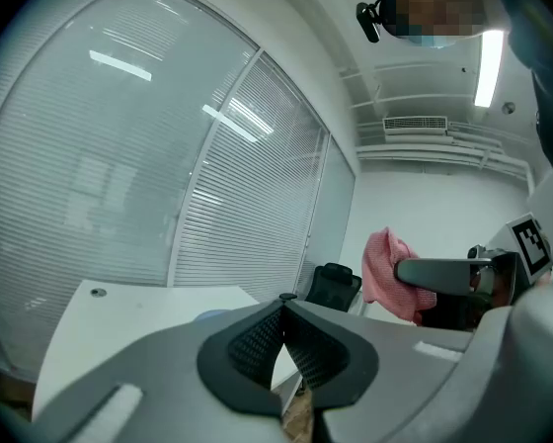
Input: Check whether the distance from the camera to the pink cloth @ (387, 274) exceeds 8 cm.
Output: Yes
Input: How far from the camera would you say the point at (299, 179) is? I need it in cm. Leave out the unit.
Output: 130.5
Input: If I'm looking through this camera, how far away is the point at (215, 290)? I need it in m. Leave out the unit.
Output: 0.741
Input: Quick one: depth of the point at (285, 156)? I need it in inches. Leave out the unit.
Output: 45.2
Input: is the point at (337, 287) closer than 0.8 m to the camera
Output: No
